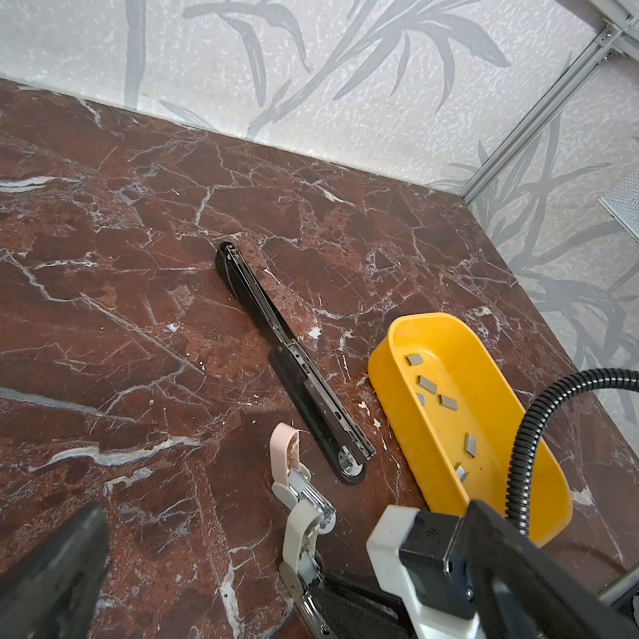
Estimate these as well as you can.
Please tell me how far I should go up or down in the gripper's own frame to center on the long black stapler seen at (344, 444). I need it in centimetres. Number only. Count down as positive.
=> 17.7
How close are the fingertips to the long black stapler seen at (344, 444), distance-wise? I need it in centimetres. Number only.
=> 27.7
